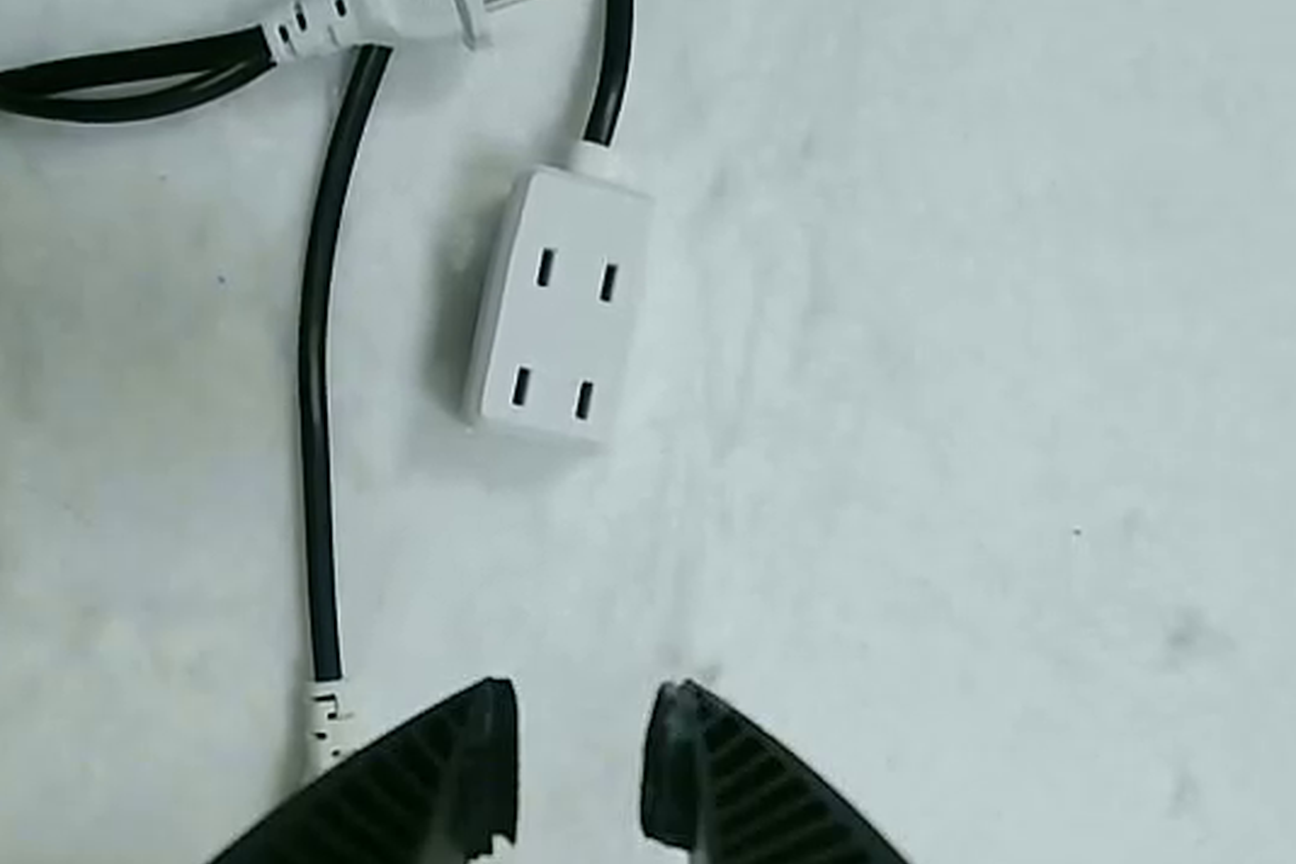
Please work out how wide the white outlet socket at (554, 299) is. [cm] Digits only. 2.8
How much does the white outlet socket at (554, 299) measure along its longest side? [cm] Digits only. 4.7
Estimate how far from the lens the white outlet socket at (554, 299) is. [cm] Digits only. 19.7
